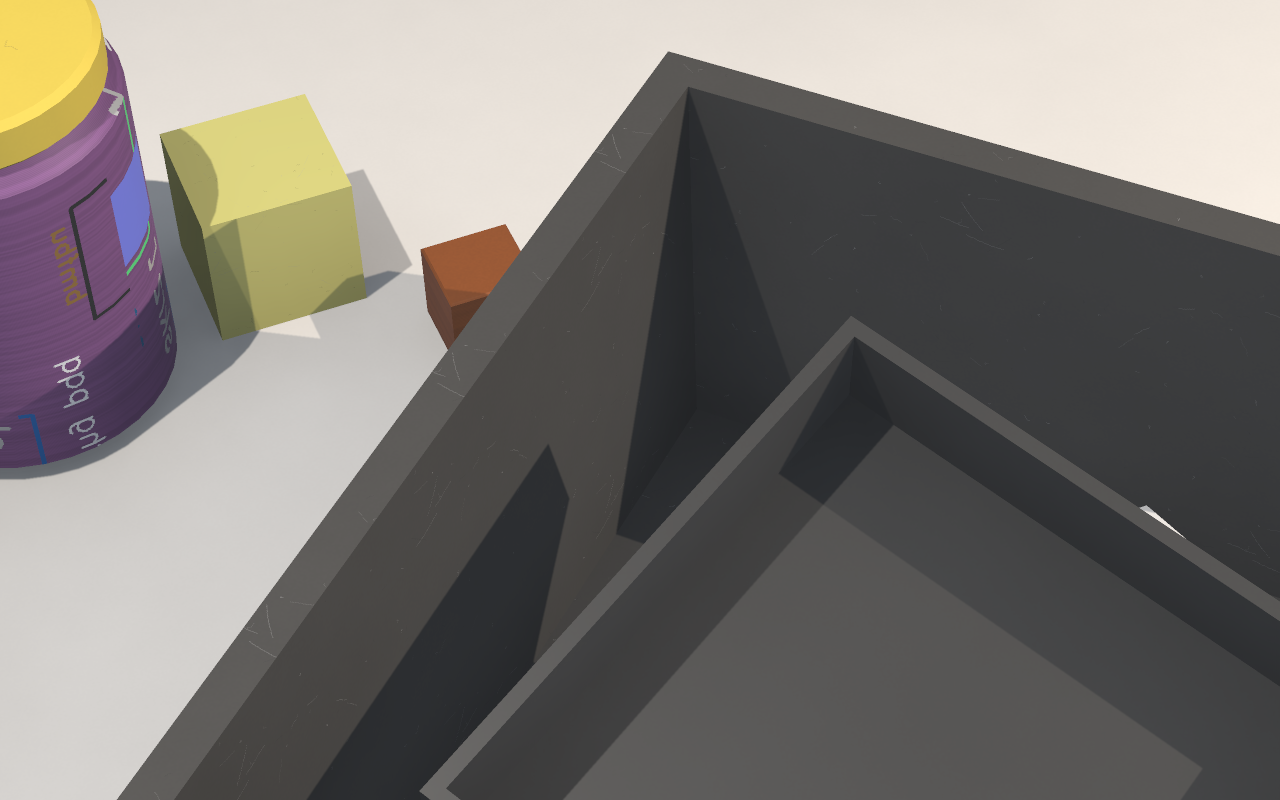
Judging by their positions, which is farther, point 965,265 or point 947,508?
point 965,265

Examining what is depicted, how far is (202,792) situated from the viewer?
2.035 feet

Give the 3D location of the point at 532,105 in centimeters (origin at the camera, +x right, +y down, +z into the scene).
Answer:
(-3.4, -9.2, 94.1)

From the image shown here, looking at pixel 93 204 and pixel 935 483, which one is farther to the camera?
pixel 93 204

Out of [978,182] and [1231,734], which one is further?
[978,182]

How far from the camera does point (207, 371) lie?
2.834 ft

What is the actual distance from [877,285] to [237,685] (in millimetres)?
226

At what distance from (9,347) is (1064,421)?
27.8 centimetres

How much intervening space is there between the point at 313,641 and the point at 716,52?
0.36 metres

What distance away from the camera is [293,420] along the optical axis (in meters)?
0.85

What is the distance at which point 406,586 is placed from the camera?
0.69m

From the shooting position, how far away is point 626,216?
2.449 feet

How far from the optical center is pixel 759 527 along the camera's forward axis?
0.71 meters

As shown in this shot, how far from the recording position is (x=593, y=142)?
3.045 ft

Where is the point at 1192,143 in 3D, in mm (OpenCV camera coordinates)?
(168, -78, 919)

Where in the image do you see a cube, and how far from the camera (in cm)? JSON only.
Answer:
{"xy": [264, 216], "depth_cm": 84.7}

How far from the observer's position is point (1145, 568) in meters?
0.69

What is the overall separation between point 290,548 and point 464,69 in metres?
0.20
